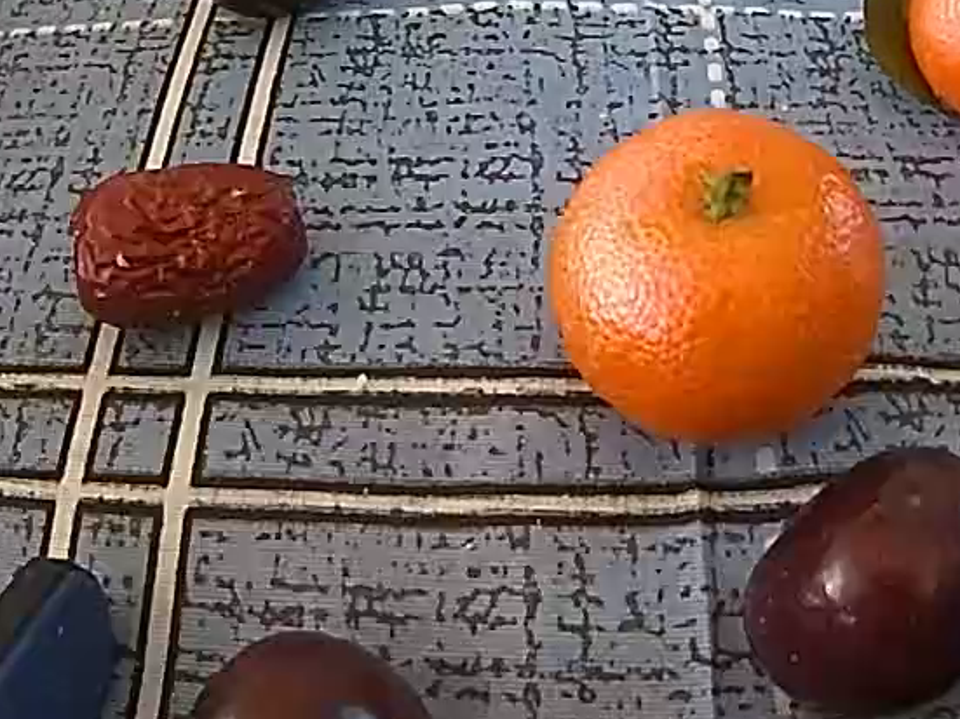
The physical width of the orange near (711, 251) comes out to 3.6 centimeters.
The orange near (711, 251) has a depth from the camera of 10.7 centimeters.
